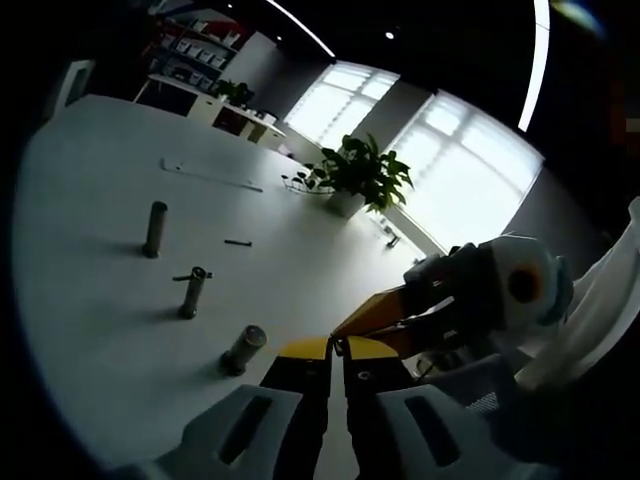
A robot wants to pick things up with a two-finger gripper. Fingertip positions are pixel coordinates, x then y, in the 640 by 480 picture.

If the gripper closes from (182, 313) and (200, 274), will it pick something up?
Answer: Yes

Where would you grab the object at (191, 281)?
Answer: [[166, 300], [210, 281]]

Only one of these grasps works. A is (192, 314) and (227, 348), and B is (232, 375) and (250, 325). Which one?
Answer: B

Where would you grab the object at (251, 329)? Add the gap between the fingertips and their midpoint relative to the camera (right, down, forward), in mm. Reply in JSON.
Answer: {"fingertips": [[224, 341], [262, 357]], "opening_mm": 36, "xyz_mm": [-77, 91, 154]}

